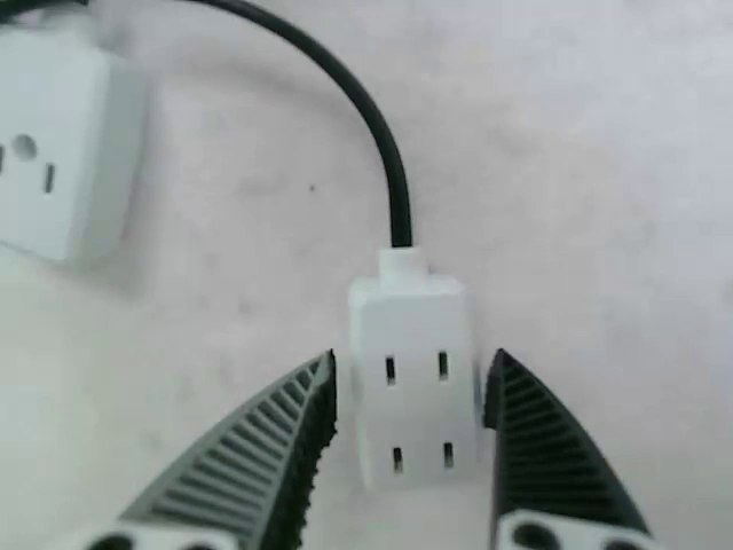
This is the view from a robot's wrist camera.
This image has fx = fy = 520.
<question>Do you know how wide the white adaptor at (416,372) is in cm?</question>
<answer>I'd say 2.8 centimeters.</answer>
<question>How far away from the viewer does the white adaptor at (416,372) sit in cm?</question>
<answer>Roughly 11.8 centimeters from the viewpoint.</answer>
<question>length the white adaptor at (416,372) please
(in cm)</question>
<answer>Around 5.5 centimeters, longest side.</answer>
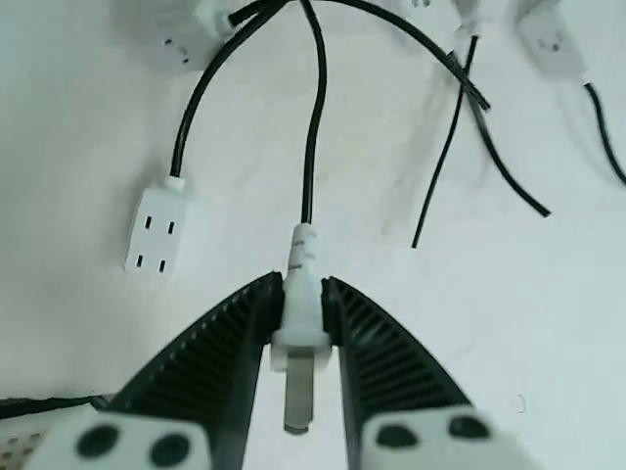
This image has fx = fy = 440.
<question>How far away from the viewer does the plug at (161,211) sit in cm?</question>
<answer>Roughly 25.0 centimeters from the viewpoint.</answer>
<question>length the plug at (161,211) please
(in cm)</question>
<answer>Around 5.7 centimeters, longest side.</answer>
